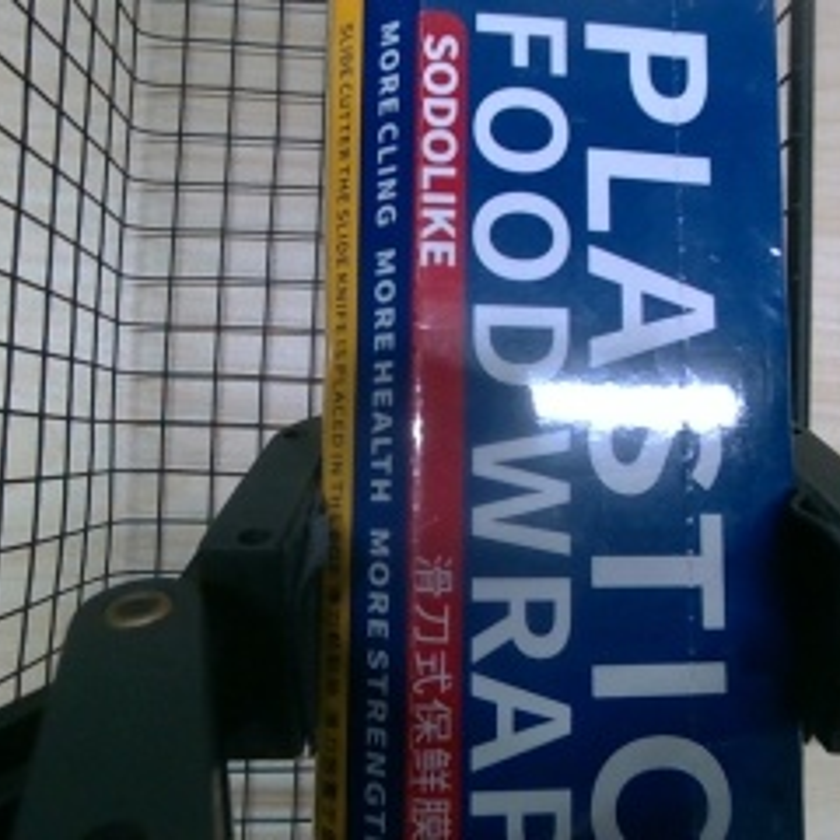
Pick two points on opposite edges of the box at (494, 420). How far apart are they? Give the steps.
Physical span ≈ 5.1 cm
Opposite edges: (327, 420), (789, 420)
Span in the image = 789 - 327 = 462 px
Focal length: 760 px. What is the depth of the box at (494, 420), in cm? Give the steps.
Distance = focal length * physical span / span in the image = 760 * 5.1 / 462 = 8.4 cm
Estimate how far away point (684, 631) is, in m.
0.079
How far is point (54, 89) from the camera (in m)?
0.204
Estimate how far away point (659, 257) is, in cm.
8.4
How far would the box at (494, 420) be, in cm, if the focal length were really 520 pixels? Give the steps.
Distance = focal length * physical span / span in the image = 520 * 5.1 / 462 = 5.7 cm
